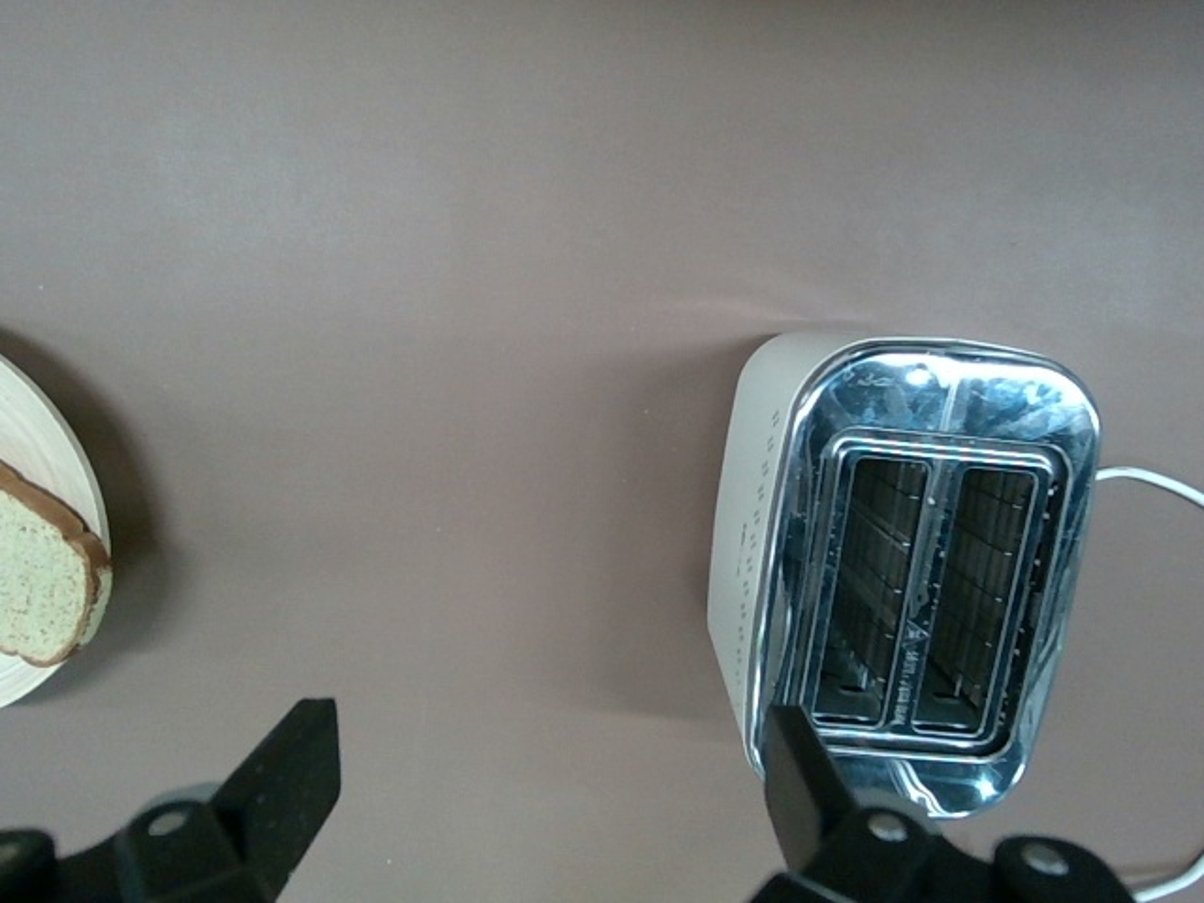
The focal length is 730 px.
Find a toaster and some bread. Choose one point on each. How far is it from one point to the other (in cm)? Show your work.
Toaster: at (905, 506), depth ≈ 35.7 cm
Bread: at (57, 574), depth ≈ 49.2 cm
Offset across the image ≈ 52.5 cm
Depth offset = 49.2 − 35.7 = 13.5 cm
Total distance = √(offset across the image² + depth offset²) = √(52.5² + 13.5²) = 54.2 cm
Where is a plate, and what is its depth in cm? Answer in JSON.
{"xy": [40, 443], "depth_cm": 49.7}
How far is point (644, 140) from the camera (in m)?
0.48
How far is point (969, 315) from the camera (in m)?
0.50
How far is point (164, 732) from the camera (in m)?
0.57
